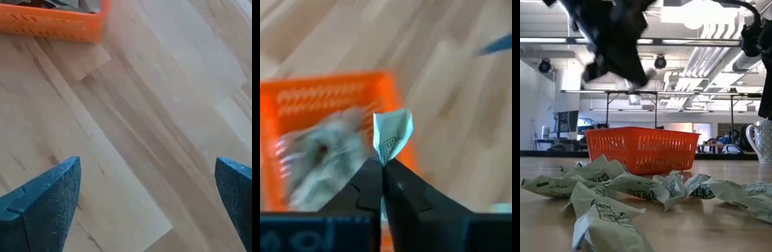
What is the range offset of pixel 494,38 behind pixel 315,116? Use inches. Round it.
6 inches.

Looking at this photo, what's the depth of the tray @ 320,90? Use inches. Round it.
7 inches.

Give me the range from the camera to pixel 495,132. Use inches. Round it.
12 inches.

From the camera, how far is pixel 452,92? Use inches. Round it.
12 inches.

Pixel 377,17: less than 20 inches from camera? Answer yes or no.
Yes.

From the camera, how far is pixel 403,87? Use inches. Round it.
10 inches.

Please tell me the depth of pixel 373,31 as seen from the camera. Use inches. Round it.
11 inches.

